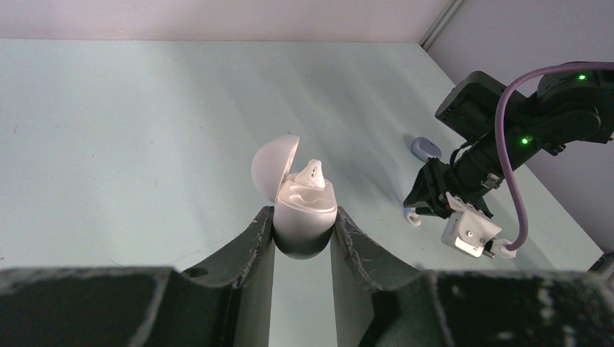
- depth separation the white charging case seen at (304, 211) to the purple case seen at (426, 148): 50.9 cm
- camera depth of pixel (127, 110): 45.5 cm
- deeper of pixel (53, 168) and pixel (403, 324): pixel (53, 168)
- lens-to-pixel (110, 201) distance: 37.5 cm
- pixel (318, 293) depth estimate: 40.3 cm
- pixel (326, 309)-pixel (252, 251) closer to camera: pixel (252, 251)
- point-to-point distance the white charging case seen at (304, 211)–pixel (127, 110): 44.7 cm
